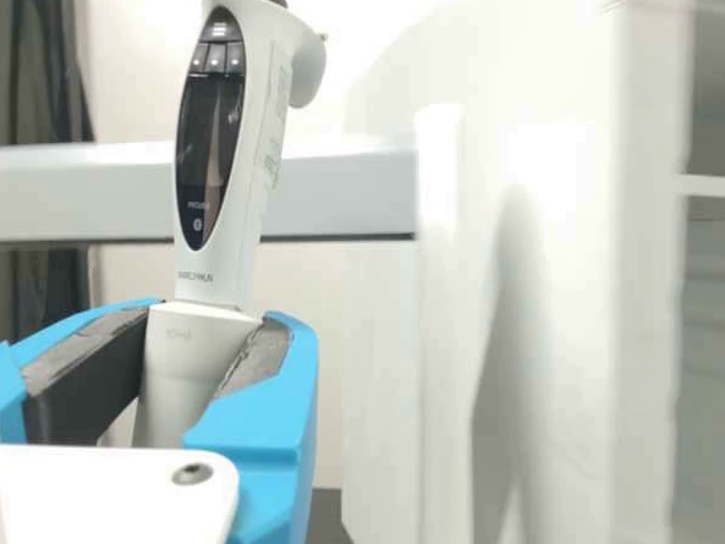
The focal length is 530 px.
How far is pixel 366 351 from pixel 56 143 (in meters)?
0.98

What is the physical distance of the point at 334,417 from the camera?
3.529 ft

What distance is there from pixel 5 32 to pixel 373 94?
933 millimetres

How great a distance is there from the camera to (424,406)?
220 mm

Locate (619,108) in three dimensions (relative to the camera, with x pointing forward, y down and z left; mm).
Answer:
(208, -63, -99)

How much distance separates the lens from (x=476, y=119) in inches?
11.78

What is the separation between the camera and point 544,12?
0.800 ft

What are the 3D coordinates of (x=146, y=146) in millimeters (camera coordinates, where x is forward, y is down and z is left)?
(273, -64, 109)

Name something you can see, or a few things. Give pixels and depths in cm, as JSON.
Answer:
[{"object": "pipette", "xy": [224, 274], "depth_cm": 12.6}]

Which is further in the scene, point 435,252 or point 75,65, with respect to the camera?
point 75,65

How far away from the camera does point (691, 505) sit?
1.627 feet

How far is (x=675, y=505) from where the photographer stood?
49.9 centimetres

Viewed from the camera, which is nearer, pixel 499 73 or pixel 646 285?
pixel 646 285

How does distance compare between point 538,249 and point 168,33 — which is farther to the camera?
point 168,33

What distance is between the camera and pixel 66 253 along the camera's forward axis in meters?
1.12

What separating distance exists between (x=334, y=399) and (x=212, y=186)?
992 millimetres

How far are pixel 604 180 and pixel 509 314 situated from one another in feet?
0.28

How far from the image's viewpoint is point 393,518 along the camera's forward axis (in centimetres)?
40.2
